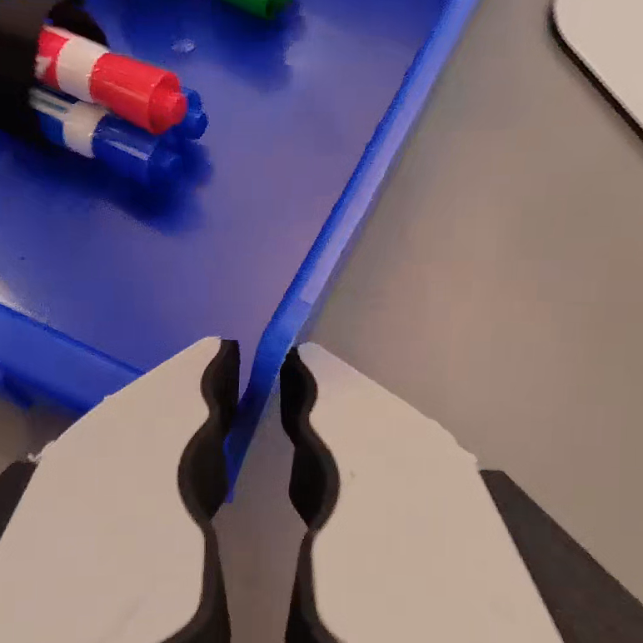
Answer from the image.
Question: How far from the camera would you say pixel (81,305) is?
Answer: 8.4 inches

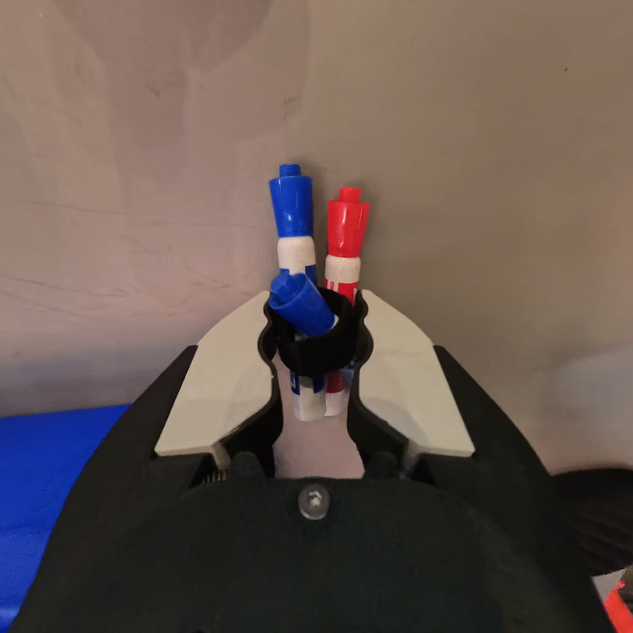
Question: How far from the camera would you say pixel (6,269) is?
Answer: 5.5 inches

